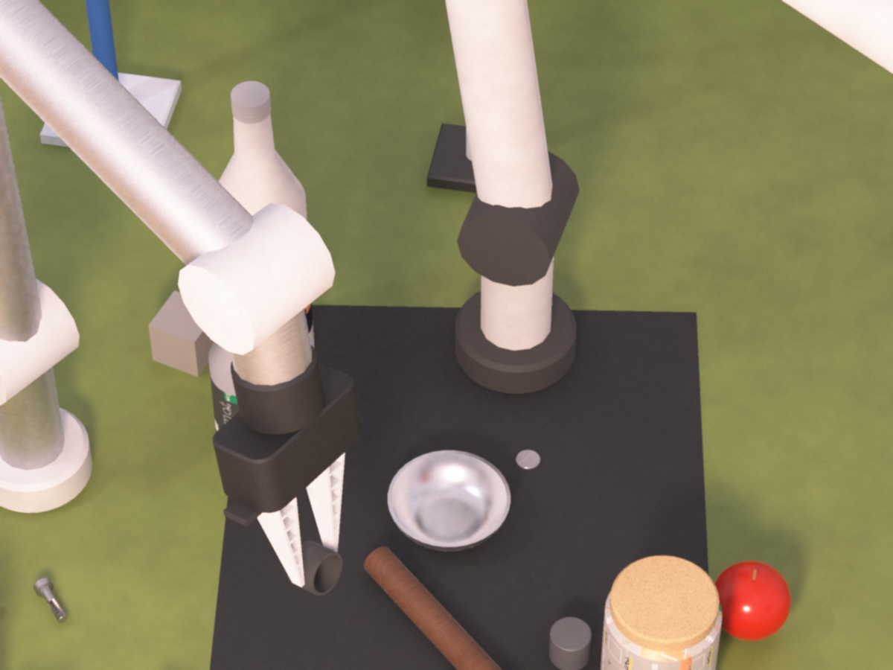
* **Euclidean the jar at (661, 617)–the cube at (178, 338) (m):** 0.5
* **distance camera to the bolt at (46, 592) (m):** 2.1
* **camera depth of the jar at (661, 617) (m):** 2.0
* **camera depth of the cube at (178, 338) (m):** 2.2
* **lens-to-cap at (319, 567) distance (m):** 2.0
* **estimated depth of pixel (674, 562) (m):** 2.0
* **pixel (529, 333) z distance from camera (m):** 2.2
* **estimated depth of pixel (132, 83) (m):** 2.5
